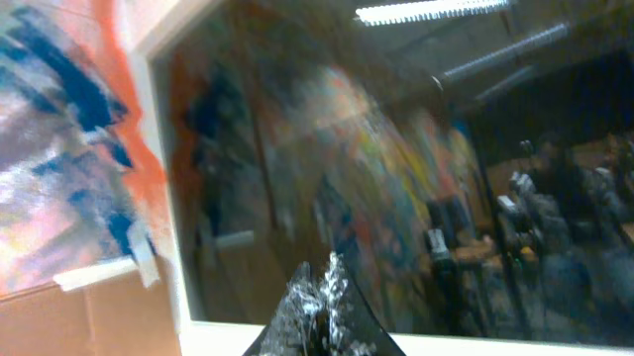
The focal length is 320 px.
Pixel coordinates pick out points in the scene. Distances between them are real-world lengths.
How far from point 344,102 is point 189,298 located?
73.5cm

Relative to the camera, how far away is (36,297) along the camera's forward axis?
752 millimetres

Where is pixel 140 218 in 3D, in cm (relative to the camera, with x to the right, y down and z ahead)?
(-52.9, 12.6, 97.3)

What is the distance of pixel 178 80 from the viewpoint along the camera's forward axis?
2.961 ft

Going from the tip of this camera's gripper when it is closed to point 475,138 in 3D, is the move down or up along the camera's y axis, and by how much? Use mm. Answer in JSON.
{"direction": "up", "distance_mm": 90}

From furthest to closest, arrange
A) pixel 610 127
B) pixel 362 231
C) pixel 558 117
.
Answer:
pixel 362 231 → pixel 558 117 → pixel 610 127

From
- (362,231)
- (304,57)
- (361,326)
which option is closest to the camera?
(361,326)

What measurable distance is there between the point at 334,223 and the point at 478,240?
9.97 inches

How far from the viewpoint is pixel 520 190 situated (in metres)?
0.435

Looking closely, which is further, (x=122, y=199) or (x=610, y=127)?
(x=122, y=199)

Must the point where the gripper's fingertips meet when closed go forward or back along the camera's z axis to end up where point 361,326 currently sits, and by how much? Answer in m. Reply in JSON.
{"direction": "back", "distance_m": 0.032}

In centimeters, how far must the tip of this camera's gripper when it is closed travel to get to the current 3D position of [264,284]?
69.2

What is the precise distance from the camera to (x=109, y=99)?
38.11 inches

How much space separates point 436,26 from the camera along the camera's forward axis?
493 mm

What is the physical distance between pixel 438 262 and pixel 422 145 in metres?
0.186

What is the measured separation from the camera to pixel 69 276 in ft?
2.695

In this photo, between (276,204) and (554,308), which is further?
(276,204)

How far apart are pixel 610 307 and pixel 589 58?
300 millimetres

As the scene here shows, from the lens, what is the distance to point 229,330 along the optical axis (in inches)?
33.60

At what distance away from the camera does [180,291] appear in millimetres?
983

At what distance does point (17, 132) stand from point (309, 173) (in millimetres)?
794

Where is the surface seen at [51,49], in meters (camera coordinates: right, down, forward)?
(-0.733, -0.354, 0.887)

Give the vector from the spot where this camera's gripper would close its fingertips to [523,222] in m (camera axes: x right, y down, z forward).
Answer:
(0.285, 0.028, 0.338)

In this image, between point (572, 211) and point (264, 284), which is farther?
point (264, 284)

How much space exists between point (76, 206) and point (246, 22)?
27.05 inches

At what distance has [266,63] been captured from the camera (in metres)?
0.704

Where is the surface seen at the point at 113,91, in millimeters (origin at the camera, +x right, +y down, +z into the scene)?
(-615, -262, 977)
